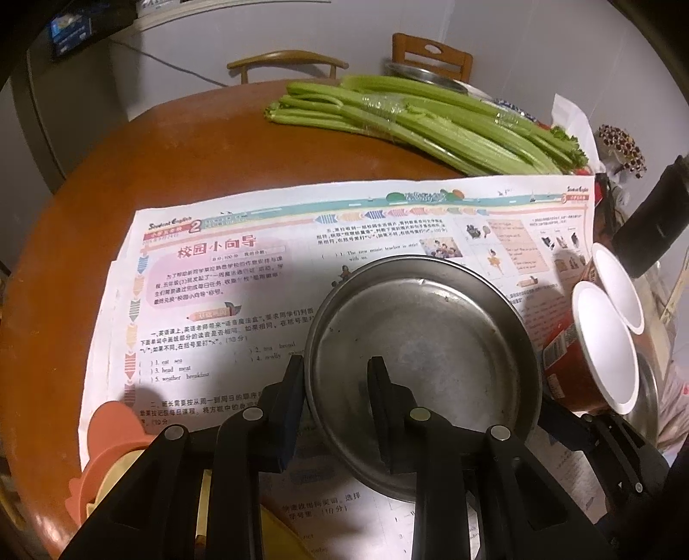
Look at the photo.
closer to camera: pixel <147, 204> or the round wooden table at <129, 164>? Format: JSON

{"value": "pixel <147, 204>"}

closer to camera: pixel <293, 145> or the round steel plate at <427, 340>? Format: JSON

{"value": "round steel plate at <427, 340>"}

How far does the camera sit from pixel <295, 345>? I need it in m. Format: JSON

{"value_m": 0.150}

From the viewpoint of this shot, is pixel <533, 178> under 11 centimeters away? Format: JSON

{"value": false}

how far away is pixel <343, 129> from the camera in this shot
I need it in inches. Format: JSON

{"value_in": 11.2}

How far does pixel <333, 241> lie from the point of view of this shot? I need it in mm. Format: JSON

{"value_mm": 191}

